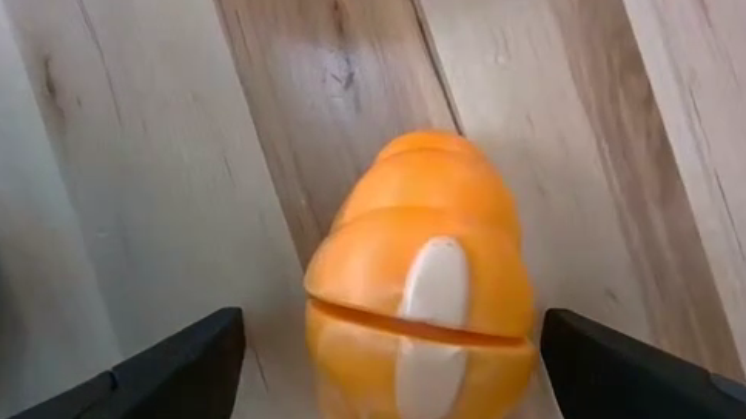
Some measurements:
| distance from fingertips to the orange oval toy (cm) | 3.4 |
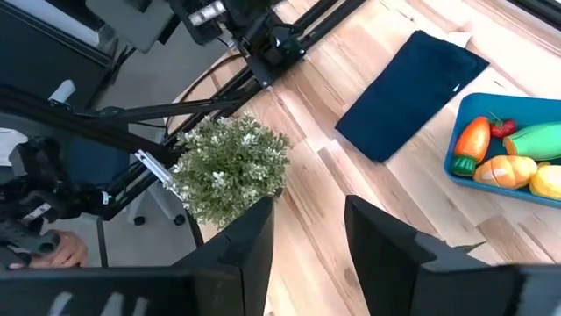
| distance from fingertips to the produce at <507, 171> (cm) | 37.3 |
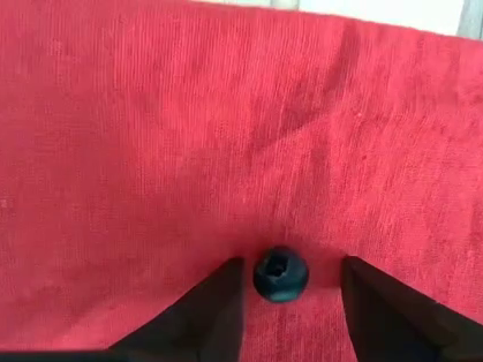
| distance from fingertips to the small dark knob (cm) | 1.3 |
